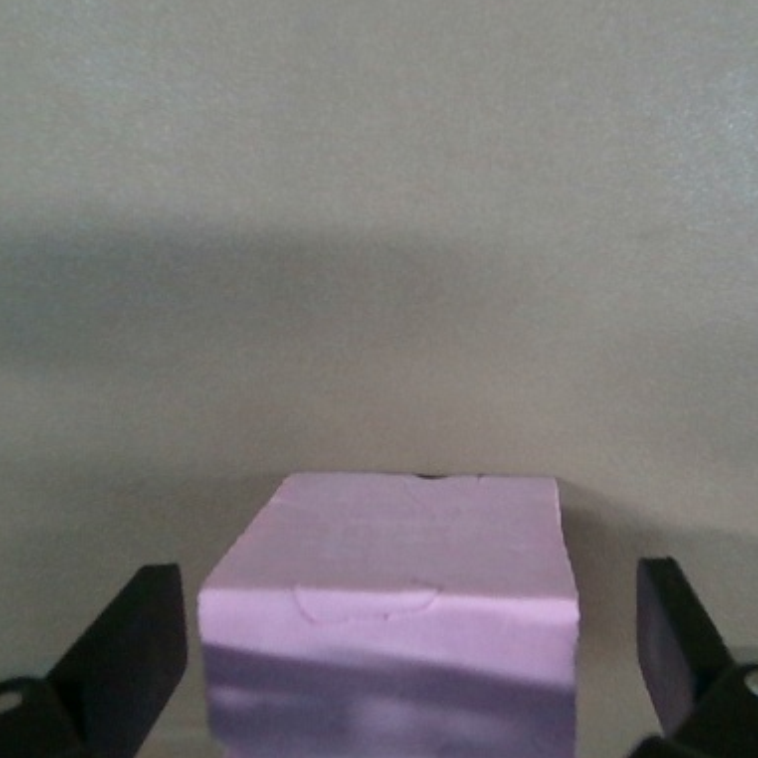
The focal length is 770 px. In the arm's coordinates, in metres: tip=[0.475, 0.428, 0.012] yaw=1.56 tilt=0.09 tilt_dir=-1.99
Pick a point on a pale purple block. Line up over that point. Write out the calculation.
Pale purple block: pixel (396, 595)
Where the gripper would land: (413, 569)
Gap right in the picture: about 0.004 m
Gap up in the picture: about 0.015 m (measured parallel to the ground, though from here the point appears below the landing spot)
Picture right, in the arm's axes = (cos(yaw), sin(yaw)) = (cos(1.56), sin(1.56)) = (0.011, 1.000)
Picture up, in the arm's axes = (-sin(yaw), cos(yaw)) = (-1.000, 0.011)
Move = gap right * picture right + gap up * picture up = 0.004 * (0.011, 1.000) + 0.015 * (-1.000, 0.011) = (-0.015, 0.004) m
Goal = tip + move = (0.475, 0.428) + (-0.015, 0.004) = (0.460, 0.432) m
Length of the move = sqrt((-0.015)^2 + 0.004^2) = 0.016 m
Lined up before the move (within 0.02 m)? 0.016 < 0.02, so yes
